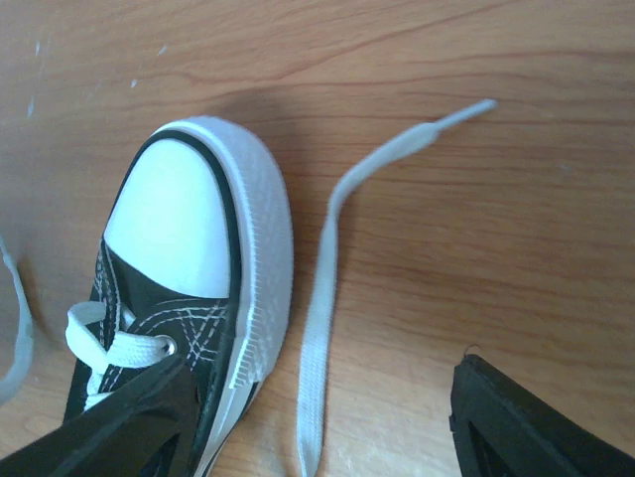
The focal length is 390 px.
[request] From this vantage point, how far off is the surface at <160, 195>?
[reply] Depth: 5.1 inches.
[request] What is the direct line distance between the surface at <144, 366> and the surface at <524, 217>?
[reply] ~5.0 inches
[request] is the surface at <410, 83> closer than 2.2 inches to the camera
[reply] No.
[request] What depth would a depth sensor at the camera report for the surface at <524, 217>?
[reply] 4.6 inches, roughly.
